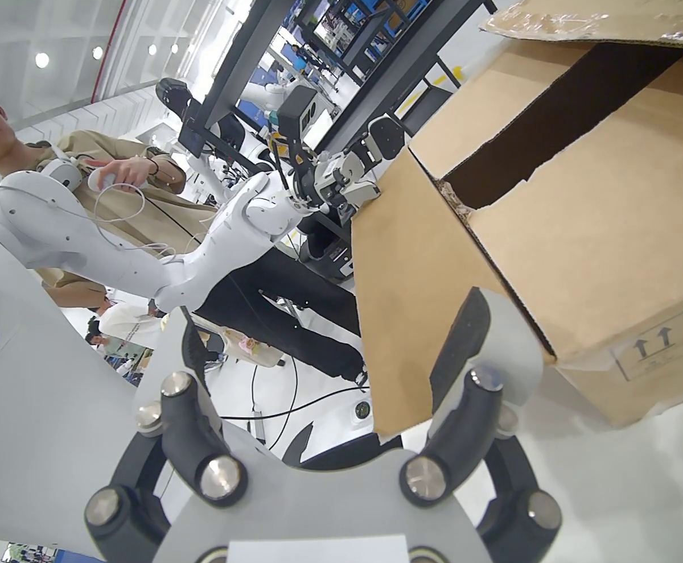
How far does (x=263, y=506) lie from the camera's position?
0.192 feet

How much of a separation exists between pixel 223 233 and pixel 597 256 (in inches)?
20.88

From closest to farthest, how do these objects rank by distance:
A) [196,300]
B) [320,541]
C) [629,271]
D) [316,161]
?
1. [320,541]
2. [629,271]
3. [316,161]
4. [196,300]

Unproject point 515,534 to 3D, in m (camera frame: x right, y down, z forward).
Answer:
(0.040, 0.058, 0.061)

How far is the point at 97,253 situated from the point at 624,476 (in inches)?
28.18

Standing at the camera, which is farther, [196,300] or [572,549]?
[196,300]

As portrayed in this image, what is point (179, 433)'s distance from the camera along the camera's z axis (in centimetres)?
6.5

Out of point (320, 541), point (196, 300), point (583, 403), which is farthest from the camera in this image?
point (196, 300)

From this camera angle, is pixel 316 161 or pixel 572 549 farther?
pixel 316 161

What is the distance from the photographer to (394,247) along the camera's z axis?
26.4cm

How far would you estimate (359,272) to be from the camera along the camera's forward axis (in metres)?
0.297

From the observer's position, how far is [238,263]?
56.4 cm

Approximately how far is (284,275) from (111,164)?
580mm

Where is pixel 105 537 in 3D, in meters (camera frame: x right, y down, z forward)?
(-0.054, 0.058, 0.057)

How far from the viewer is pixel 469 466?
62mm

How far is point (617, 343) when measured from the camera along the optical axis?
112mm

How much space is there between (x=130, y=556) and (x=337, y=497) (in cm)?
4.9

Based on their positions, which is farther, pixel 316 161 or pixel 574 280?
pixel 316 161

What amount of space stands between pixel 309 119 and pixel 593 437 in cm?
45.0

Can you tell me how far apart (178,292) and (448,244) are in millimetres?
564

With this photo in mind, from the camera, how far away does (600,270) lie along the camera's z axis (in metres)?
0.125

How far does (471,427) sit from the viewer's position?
0.209 feet

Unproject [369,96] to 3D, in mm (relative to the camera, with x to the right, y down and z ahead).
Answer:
(78, -542, 822)
